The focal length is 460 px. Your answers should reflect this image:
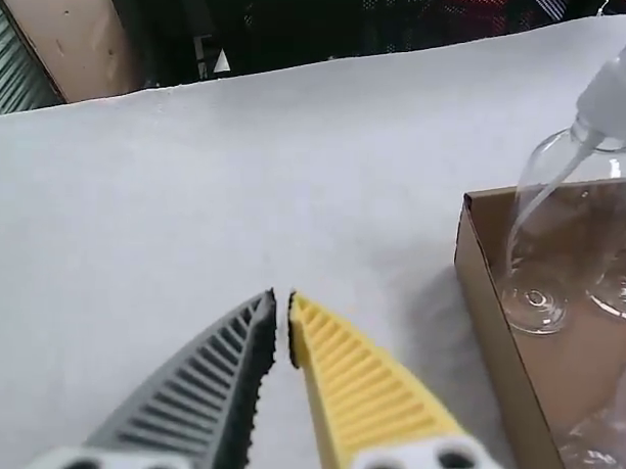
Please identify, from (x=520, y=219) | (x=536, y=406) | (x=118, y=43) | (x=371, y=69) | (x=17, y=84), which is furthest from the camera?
(x=118, y=43)

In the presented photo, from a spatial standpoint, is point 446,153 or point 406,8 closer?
point 446,153

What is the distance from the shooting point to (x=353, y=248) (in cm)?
27.5

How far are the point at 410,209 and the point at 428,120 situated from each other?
10.6 cm

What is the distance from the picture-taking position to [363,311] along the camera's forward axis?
0.242m

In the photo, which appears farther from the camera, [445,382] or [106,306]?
[106,306]

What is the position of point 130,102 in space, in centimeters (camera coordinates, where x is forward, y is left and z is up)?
(44.1, 17.5, 12.6)

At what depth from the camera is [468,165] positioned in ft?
1.046

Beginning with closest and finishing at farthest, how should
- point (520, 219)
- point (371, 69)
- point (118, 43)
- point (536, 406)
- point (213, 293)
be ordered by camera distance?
point (536, 406), point (520, 219), point (213, 293), point (371, 69), point (118, 43)

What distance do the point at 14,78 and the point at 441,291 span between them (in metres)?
0.798

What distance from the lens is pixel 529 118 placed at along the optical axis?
34.9 centimetres

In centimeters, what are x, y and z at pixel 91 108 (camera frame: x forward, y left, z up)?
(44.3, 21.3, 12.1)

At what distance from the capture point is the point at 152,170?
357 mm

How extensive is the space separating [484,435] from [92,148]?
36.0 cm

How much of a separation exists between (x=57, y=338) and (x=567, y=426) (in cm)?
25.0

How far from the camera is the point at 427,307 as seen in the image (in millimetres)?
239

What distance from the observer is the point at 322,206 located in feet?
1.000

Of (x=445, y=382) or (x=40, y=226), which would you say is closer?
(x=445, y=382)

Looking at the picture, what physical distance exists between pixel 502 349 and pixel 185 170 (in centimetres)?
26.0

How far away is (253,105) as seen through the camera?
0.410 meters

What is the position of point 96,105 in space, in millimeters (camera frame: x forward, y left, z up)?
(445, 209, 124)

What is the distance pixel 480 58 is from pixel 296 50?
8.03 inches

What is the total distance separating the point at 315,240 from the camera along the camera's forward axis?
0.283m
